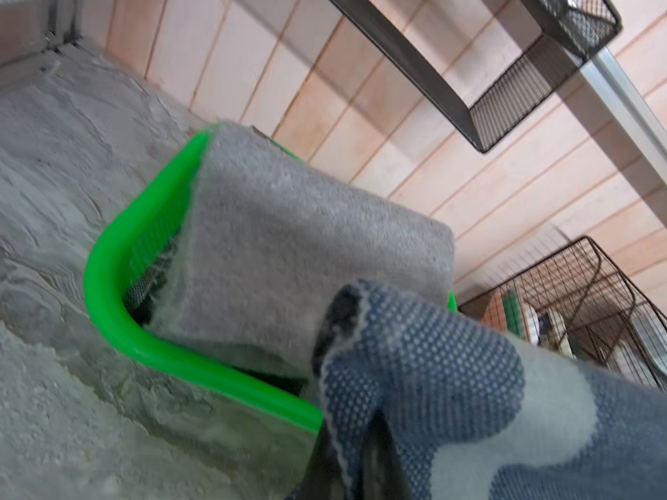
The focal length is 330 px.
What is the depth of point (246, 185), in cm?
29.8
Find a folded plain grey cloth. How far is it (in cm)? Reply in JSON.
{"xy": [298, 244], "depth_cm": 28.6}
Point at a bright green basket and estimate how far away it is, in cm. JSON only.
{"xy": [117, 244], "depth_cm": 22.3}
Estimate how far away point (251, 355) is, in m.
0.23
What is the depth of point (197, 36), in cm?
43.1
